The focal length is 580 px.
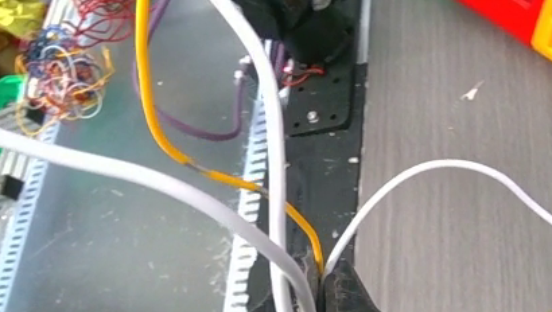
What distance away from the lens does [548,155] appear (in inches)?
16.37

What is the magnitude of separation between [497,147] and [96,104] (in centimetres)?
53.8

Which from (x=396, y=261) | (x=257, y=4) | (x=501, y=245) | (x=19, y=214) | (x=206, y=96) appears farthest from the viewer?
(x=19, y=214)

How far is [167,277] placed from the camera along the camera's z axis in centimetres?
58.2

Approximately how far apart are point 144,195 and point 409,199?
316 millimetres

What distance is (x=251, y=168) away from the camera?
581 millimetres

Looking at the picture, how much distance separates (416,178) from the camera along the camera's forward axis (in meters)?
0.47

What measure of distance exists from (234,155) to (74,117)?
0.30m

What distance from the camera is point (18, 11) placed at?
2686 millimetres

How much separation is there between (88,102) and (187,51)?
16.1 cm

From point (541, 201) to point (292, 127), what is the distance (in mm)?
247

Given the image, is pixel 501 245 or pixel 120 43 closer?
pixel 501 245

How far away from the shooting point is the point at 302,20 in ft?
1.74

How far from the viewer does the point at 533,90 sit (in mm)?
446

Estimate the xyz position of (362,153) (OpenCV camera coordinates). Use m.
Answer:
(0.078, -0.001, 0.516)

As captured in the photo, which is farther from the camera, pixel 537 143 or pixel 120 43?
pixel 120 43

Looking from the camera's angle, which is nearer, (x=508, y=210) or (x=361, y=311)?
(x=361, y=311)

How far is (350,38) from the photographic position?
1.883ft

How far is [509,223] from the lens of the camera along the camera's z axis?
16.14 inches

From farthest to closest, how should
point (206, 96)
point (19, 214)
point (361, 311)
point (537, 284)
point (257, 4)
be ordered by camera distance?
point (19, 214)
point (206, 96)
point (257, 4)
point (537, 284)
point (361, 311)

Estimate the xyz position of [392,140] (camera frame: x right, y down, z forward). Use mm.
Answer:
(102, -13, 504)

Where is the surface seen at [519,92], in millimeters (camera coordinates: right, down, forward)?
(195, -51, 454)

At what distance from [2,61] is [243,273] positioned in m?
2.54
